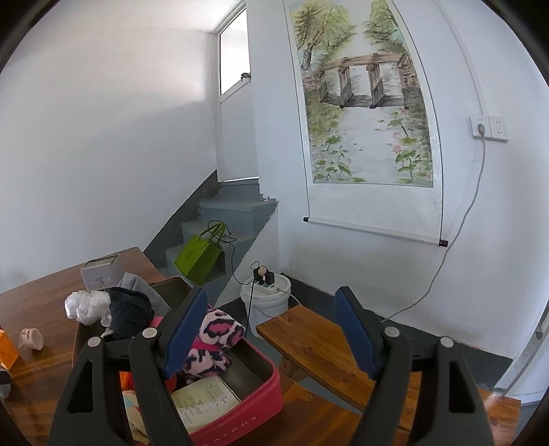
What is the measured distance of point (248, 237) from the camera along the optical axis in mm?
1339

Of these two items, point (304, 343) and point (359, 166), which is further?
point (359, 166)

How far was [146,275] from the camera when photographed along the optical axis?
1.506 ft

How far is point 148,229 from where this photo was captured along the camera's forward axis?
1.709 meters

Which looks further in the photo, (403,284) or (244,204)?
(244,204)

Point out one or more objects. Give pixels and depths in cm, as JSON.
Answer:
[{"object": "leopard-print plush", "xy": [216, 335], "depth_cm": 15.0}]

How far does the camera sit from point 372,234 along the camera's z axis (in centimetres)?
90.9

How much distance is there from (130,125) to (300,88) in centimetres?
149.2

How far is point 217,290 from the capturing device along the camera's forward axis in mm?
1245

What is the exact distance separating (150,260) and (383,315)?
1.919 meters

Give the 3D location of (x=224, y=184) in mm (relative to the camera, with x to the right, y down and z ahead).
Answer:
(-451, -487, 2005)

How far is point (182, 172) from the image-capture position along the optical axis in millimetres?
1833

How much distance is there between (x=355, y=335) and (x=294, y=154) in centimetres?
121.3

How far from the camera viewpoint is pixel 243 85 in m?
1.469

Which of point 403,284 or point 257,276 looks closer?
point 403,284

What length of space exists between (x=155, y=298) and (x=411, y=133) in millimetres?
948

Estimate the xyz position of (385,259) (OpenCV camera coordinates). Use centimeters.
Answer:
(53.9, 11.8, 87.5)

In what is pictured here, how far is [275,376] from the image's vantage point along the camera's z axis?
5.02 inches
